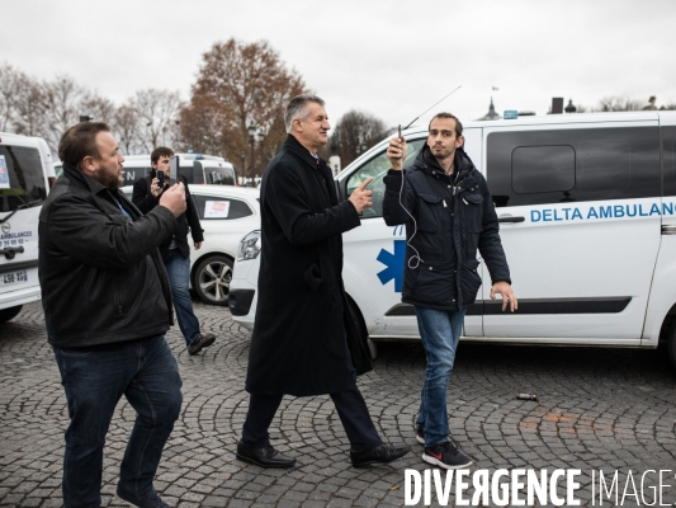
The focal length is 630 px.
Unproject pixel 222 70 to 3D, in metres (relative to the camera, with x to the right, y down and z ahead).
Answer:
(-7.83, -12.45, 43.30)

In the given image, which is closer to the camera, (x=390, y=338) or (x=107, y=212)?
(x=107, y=212)

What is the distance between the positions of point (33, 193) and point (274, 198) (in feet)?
15.2

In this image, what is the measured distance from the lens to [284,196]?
3.10m

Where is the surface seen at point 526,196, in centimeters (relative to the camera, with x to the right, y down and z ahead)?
(142, -43, 474)

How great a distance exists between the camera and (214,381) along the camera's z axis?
5.08 meters

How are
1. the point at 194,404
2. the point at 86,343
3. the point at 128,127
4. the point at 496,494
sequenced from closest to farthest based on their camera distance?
the point at 86,343, the point at 496,494, the point at 194,404, the point at 128,127

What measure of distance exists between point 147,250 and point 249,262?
319cm

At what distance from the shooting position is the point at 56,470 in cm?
351

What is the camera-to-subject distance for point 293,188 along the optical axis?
3.10 m

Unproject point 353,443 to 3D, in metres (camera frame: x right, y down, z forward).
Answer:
(0.08, 1.01, 3.39)

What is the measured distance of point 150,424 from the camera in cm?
281

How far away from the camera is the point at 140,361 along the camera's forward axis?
2702 mm

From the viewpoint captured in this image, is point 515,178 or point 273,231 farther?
point 515,178

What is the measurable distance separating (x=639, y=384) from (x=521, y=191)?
5.67 ft

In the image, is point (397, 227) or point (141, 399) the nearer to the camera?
point (141, 399)

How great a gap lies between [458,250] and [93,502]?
2091 millimetres

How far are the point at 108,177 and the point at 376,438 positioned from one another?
1.89 m

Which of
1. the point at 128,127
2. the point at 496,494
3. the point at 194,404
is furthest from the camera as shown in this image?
the point at 128,127

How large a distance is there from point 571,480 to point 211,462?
1935 mm

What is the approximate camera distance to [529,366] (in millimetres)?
5309

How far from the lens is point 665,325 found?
4.80 metres

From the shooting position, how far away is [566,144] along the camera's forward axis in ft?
15.5
